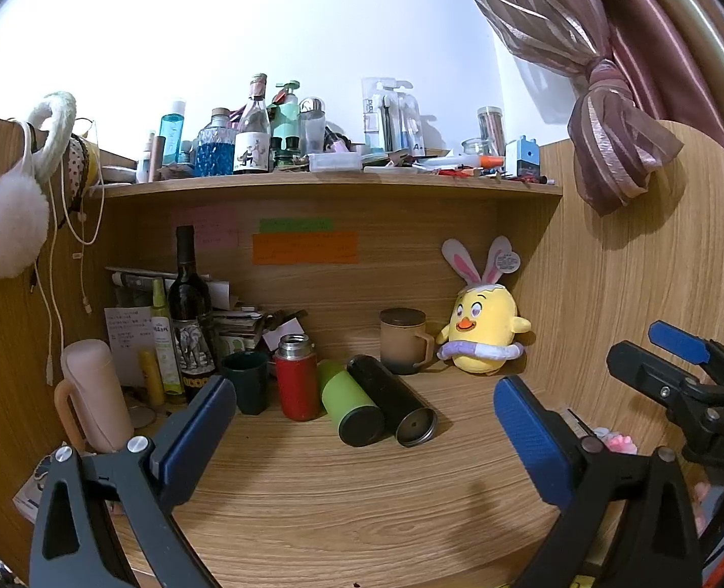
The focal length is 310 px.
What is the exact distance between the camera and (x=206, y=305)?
425 millimetres

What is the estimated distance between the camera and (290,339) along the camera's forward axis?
17.33 inches

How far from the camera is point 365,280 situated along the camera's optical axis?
24.99 inches

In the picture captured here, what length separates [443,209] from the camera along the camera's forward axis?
0.625 metres

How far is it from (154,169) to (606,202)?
23.89 inches

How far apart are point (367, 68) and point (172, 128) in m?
0.420

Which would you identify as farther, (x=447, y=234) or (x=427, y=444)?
(x=447, y=234)

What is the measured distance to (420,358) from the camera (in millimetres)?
584

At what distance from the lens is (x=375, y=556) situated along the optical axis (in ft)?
0.691

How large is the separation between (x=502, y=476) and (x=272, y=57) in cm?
84.3

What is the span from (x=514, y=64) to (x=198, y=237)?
0.819 metres

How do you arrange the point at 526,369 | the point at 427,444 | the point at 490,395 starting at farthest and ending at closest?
the point at 526,369, the point at 490,395, the point at 427,444

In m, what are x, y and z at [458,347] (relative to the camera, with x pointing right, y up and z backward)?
(0.175, -0.097, -0.544)

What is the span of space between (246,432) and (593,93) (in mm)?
648

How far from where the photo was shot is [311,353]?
43.4 cm

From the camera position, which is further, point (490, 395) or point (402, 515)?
point (490, 395)

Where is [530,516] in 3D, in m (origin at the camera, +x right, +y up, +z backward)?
(0.179, -0.238, -0.231)

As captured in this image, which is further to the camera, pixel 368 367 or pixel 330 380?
pixel 368 367

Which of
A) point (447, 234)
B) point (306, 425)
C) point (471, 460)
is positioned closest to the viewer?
point (471, 460)

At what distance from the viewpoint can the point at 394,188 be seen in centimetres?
43.8

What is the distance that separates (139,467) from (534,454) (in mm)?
109

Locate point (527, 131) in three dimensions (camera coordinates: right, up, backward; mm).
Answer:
(365, 357, -547)

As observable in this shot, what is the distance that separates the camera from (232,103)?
51.8 cm
